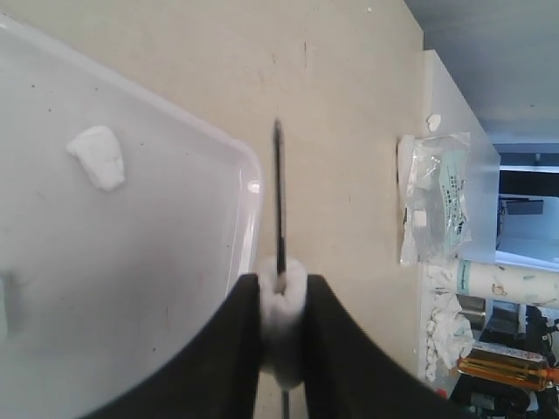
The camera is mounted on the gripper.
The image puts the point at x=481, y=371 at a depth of 1126 mm.
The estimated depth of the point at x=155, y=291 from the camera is 242 mm.
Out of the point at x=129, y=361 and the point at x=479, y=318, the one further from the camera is the point at x=479, y=318.
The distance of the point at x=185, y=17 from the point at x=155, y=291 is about 165 mm.
